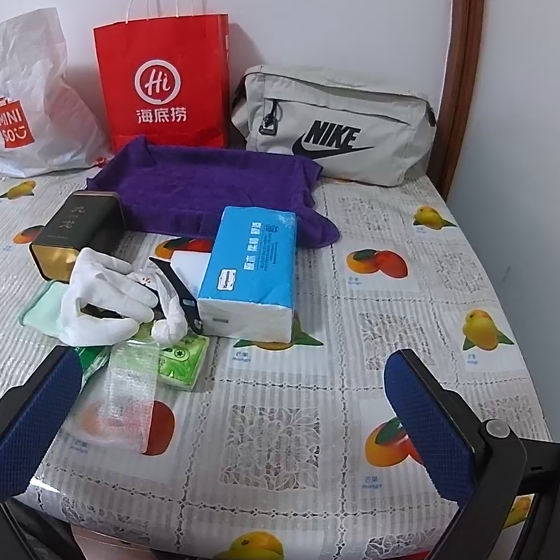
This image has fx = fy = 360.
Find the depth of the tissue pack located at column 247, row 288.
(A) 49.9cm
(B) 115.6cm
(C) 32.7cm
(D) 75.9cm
(C) 32.7cm
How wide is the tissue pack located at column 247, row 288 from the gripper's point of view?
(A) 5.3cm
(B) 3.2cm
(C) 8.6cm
(C) 8.6cm
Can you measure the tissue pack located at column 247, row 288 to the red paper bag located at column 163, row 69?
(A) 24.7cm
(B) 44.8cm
(B) 44.8cm
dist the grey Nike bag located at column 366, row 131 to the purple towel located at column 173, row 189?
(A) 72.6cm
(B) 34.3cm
(B) 34.3cm
